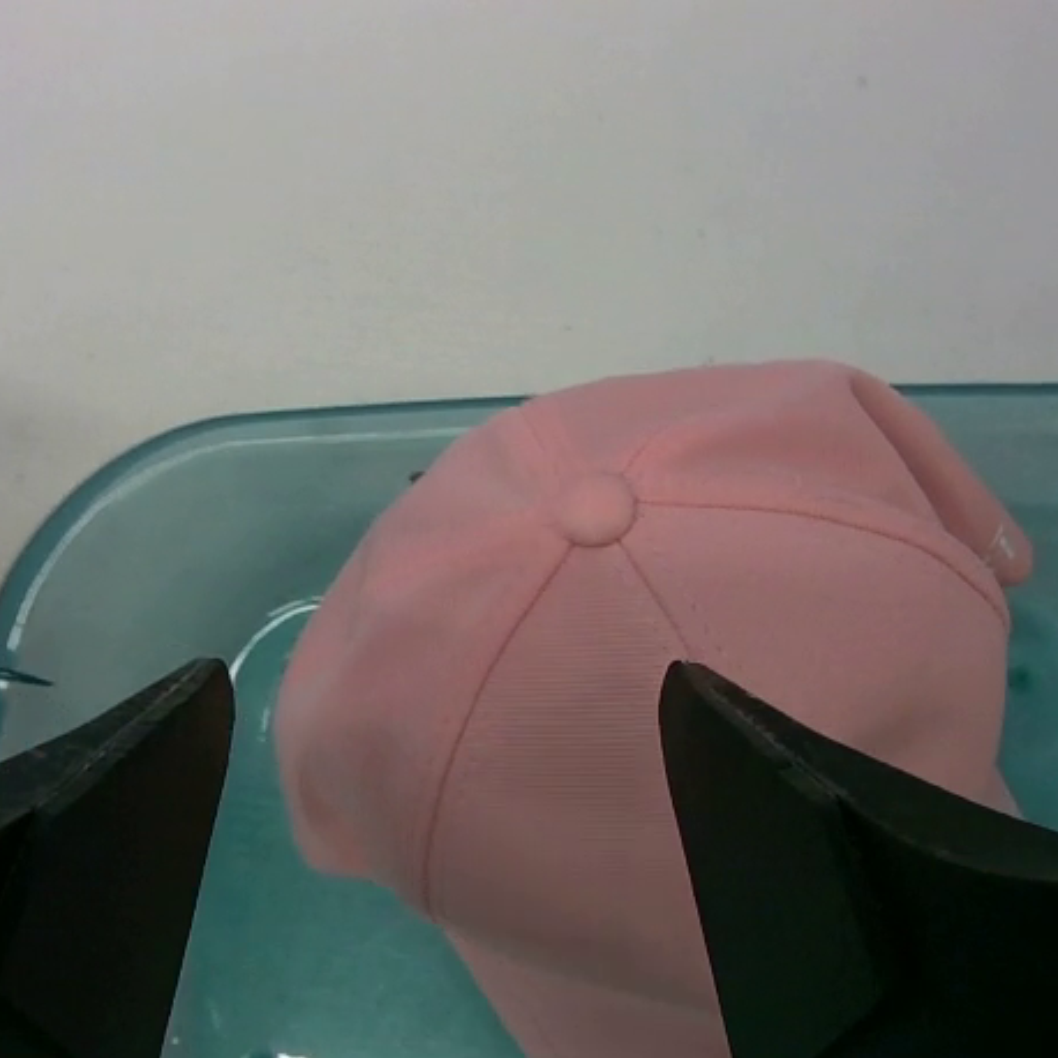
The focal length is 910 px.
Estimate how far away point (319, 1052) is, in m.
0.286
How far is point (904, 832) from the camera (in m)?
0.075
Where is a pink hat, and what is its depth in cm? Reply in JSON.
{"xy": [770, 525], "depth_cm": 16.8}
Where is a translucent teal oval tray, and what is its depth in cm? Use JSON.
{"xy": [324, 999], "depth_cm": 29.0}
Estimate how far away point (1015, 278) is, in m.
0.312
